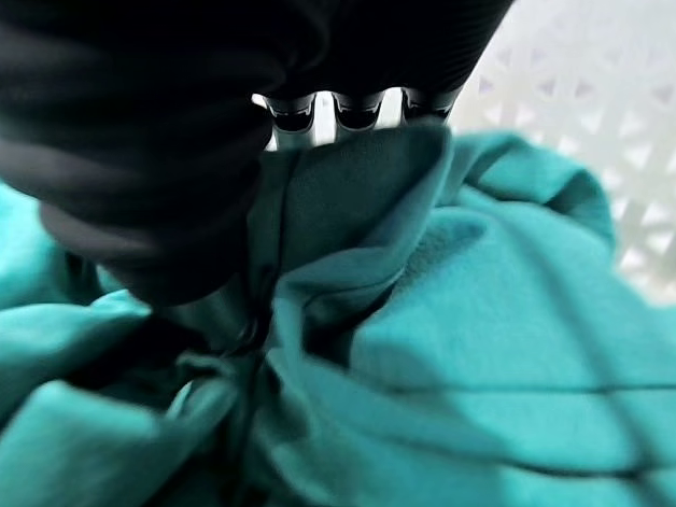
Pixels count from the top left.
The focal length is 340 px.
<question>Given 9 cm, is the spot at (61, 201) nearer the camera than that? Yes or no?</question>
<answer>Yes</answer>
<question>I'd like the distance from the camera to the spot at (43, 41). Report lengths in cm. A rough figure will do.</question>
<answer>5 cm</answer>
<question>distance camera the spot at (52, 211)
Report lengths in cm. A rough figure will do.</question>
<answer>7 cm</answer>
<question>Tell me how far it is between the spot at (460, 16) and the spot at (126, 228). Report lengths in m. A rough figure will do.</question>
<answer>0.08 m</answer>
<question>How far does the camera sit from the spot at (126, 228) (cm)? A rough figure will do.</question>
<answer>7 cm</answer>
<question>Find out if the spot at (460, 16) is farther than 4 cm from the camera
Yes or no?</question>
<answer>Yes</answer>
